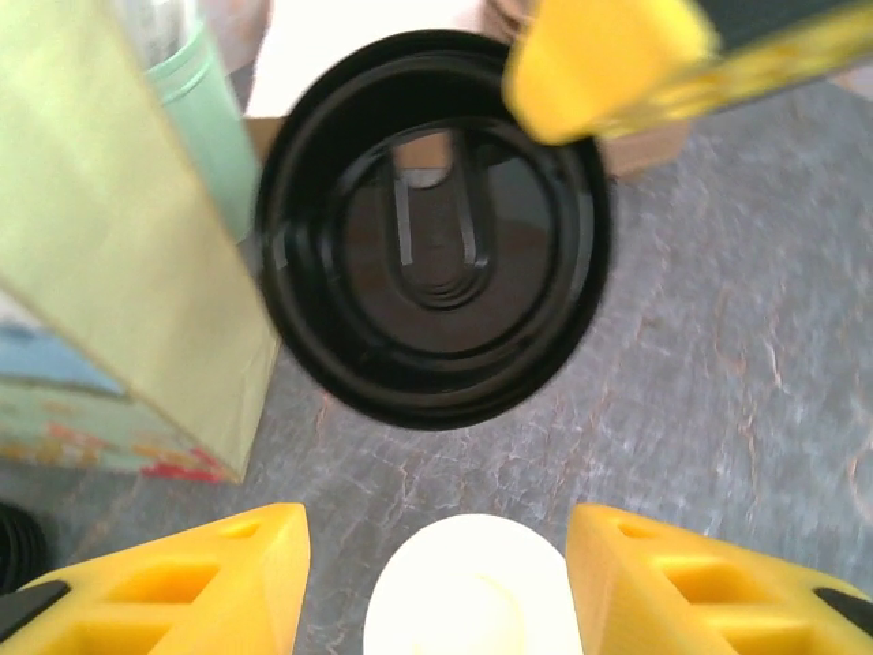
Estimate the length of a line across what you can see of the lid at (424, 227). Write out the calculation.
Real span ≈ 8.8 cm
Edges: (303, 97), (556, 370)
Apparent span = √((556 - 303)² + (370 - 97)²) = 372 px
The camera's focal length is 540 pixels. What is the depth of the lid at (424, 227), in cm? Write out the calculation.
Distance from the camera = focal length · real span / apparent span = 540 · 8.8 / 372 = 12.8 cm
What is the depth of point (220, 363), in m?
0.287
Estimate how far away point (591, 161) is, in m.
0.112
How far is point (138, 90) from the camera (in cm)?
20.4
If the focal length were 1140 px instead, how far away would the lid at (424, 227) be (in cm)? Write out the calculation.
Distance from the camera = focal length · real span / apparent span = 1140 · 8.8 / 372 = 27.0 cm
